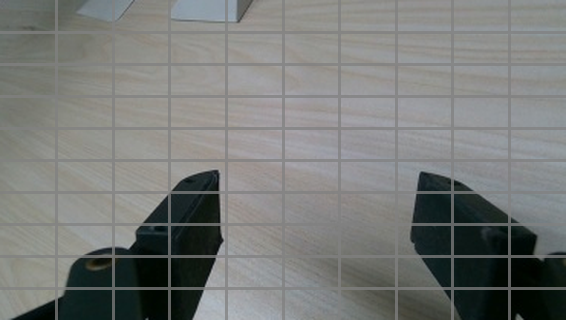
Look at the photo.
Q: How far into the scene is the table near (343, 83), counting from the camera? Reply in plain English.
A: Looking through the camera, the table near (343, 83) is about 18.0 centimeters away.
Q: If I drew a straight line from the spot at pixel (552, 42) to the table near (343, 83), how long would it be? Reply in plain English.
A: The actual distance between the spot at pixel (552, 42) and the table near (343, 83) is close to 9.2 centimeters.
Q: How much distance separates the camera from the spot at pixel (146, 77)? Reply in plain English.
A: The camera is separated from the spot at pixel (146, 77) by 26.1 centimeters.
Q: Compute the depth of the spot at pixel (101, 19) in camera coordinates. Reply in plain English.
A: Along the camera's viewing axis, the spot at pixel (101, 19) is 34.0 centimeters out.
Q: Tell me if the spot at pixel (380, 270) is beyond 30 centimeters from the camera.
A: No
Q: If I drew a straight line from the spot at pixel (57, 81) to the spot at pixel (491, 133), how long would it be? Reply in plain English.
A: Going straight from the spot at pixel (57, 81) to the spot at pixel (491, 133) covers 36.0 centimeters.
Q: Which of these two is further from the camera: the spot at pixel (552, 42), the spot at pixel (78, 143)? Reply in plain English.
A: Of the spot at pixel (552, 42) and the spot at pixel (78, 143), the one farther from the camera is the spot at pixel (78, 143).
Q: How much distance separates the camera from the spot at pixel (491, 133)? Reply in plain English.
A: Looking through the camera, the spot at pixel (491, 133) is about 13.7 centimeters away.
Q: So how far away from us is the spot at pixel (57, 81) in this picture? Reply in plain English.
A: From where the picture was taken, the spot at pixel (57, 81) is about 32.0 centimeters away.
